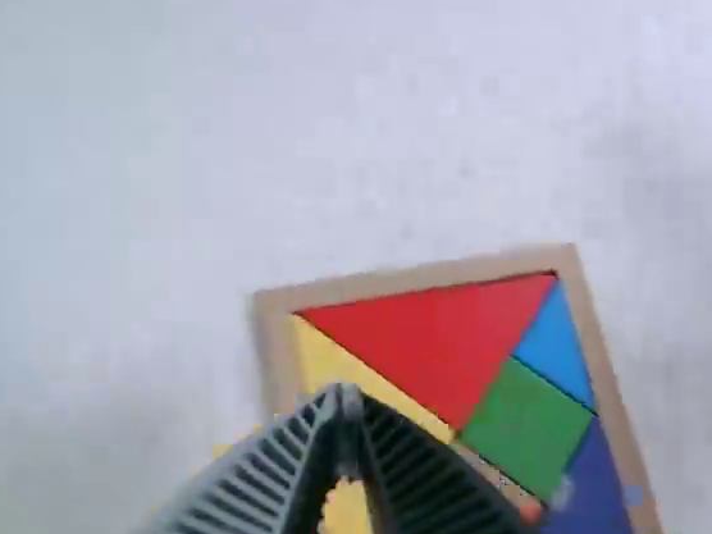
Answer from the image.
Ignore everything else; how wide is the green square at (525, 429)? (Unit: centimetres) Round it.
approximately 3 cm
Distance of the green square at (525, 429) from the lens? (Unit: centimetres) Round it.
approximately 19 cm
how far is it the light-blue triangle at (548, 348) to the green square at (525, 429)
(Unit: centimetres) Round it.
approximately 3 cm
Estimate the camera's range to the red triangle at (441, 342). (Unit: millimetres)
approximately 198 mm
